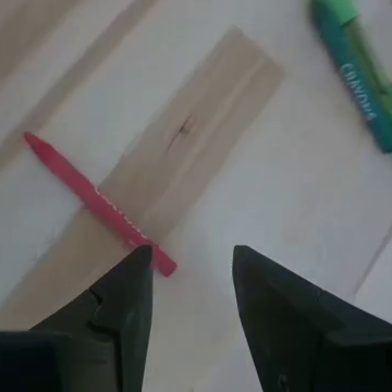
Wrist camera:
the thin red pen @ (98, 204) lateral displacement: 0.04 m left
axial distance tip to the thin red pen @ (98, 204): 0.05 m
